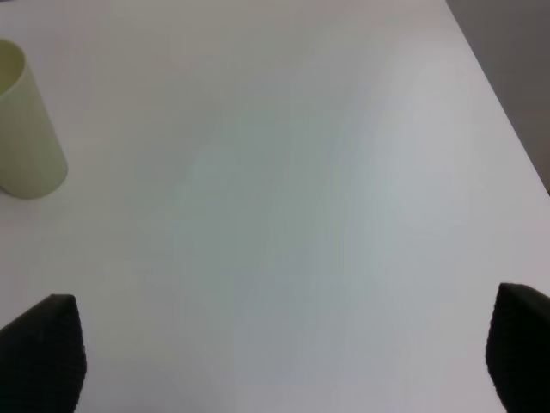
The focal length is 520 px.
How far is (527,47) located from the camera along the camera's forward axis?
0.883 m

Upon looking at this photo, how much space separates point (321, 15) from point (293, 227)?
30.6 centimetres

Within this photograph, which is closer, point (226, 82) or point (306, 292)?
point (306, 292)

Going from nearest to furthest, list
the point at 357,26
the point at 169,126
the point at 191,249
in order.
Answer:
the point at 191,249 < the point at 169,126 < the point at 357,26

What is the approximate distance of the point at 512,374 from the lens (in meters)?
0.099

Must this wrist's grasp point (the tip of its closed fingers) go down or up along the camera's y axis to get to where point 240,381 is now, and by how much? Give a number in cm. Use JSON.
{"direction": "down", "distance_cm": 8.7}

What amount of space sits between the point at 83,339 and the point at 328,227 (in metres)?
0.341

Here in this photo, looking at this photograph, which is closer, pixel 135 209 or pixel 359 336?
pixel 359 336

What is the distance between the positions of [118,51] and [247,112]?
0.166 m

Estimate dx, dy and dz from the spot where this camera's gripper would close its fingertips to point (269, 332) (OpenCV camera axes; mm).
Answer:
(-8, 60, 254)

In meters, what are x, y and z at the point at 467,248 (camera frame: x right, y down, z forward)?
(0.153, 0.033, 0.425)

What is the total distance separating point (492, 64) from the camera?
90.3 cm

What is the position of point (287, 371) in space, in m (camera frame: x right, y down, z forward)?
(0.007, 0.112, 0.358)

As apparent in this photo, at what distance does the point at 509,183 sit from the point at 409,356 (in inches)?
7.71

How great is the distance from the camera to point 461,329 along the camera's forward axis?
0.379 meters

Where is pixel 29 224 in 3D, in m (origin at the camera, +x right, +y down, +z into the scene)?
(-0.198, 0.014, 0.424)

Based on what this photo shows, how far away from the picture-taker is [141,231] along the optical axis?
1.390ft

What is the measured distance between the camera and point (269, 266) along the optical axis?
0.408m

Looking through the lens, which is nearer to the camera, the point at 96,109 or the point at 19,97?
the point at 19,97

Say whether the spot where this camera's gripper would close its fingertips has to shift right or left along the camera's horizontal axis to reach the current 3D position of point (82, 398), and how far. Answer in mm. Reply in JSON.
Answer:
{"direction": "left", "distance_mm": 40}

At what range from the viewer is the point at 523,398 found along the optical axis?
95 mm

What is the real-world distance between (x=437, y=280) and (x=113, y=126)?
1.050ft

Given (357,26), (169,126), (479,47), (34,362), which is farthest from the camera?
(479,47)

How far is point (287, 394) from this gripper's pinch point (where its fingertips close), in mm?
247

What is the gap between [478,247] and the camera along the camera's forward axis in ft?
1.397

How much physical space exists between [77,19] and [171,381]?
0.437 m

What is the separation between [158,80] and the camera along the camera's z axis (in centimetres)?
53.7
